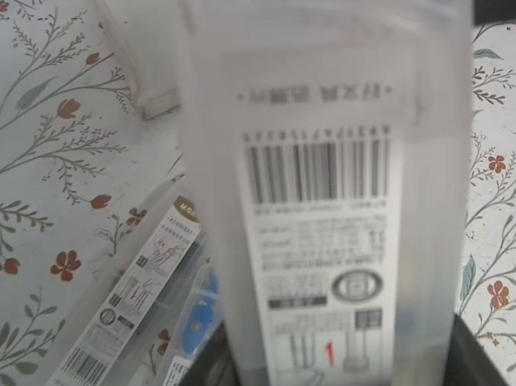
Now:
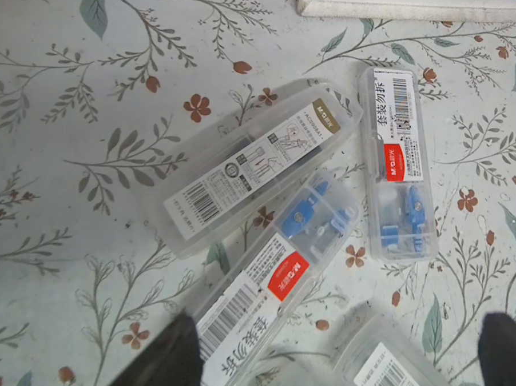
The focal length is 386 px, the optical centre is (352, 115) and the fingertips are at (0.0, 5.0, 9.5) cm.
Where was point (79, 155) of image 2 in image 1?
out of view
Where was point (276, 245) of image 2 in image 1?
[177, 369]
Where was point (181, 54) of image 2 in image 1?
[33, 221]
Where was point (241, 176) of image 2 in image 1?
[119, 317]
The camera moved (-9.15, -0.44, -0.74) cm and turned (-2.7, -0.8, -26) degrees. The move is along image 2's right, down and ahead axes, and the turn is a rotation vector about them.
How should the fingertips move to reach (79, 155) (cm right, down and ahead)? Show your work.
Same point in image 1: out of view, so can't triangulate
Depth ~ 22.3 cm
Right of the camera = (x - centre x) * depth / focal length = (79 - 352) * 22.3 / 386 = -15.8 cm
Down from the camera = (y - centre y) * depth / focal length = (155 - 115) * 22.3 / 386 = 2.3 cm
From the fingertips = (right, down, depth) - fingertips = (-15.8, 2.3, 22.3) - (0.0, 5.0, 9.5) = (-15.8, -2.7, 12.8) cm
Between the fingers? no
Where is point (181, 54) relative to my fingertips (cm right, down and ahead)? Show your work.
Same point in image 1: (33, 221)
Lens distortion: small
Without the rotation = (33, 221) rotated by (2.7, 0.8, 26) degrees = (33, 55)
Disparity in x = 33 - 181 = -148 px
Pixels from centre = 33 - 352 = -319 px
Depth = (focal length * move right - pixels from centre * move ahead) / disparity = (386 * (-9.15) - (-319) * (-0.74)) / (-148) = (-3531.9 - 236.06) / (-148) = -3767.96 / (-148) = 25.5 cm
Right of the camera ~ -11.2 cm
Down from the camera ~ -3.8 cm
From the fingertips = (right, down, depth) - fingertips = (-11.2, -3.8, 25.5) - (0.0, 5.0, 9.5) = (-11.2, -8.8, 16.0) cm
Between the fingers? no
